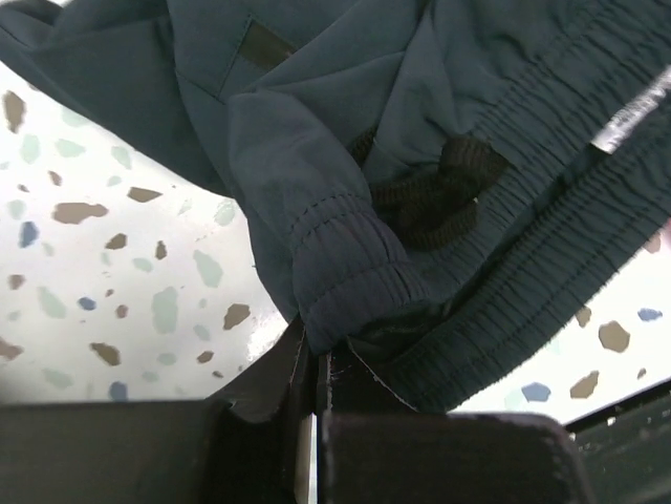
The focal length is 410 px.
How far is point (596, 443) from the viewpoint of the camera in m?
0.227

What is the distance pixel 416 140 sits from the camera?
0.535 feet

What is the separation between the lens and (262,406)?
0.069 meters

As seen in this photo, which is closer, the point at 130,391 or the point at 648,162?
the point at 648,162

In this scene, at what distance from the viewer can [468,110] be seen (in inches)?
6.36

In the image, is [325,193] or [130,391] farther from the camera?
[130,391]

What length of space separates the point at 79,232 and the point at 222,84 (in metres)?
0.121

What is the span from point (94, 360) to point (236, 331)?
0.294ft

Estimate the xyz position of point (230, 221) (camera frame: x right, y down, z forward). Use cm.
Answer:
(-6.0, -1.8, 21.9)

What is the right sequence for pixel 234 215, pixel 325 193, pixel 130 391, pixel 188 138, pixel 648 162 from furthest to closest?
pixel 130 391 > pixel 234 215 > pixel 188 138 > pixel 648 162 > pixel 325 193

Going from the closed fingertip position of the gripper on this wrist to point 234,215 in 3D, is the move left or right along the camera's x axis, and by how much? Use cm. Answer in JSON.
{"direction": "left", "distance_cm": 4.9}

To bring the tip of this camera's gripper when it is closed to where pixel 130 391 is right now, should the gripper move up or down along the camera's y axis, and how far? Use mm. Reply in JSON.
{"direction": "down", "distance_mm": 57}

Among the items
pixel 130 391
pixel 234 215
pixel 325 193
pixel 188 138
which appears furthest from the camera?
pixel 130 391

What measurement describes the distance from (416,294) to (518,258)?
74mm

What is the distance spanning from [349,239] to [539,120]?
0.094 meters

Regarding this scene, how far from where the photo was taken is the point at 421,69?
15.5 centimetres

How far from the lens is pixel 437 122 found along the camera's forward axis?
161 millimetres

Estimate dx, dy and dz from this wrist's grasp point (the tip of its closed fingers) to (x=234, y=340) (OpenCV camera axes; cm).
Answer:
(-5.3, 2.4, 8.4)

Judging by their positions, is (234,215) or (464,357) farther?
(234,215)

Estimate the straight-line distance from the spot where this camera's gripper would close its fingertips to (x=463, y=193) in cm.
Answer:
7.7

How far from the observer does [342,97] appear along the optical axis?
0.529 feet

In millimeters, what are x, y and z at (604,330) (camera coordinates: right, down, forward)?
(140, 40, 217)

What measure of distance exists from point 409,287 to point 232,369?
148 mm

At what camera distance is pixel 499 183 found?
16.6 centimetres

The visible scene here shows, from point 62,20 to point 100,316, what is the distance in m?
0.151

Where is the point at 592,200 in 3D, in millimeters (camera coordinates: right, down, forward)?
(103, -23, 167)

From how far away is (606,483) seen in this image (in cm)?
23.0
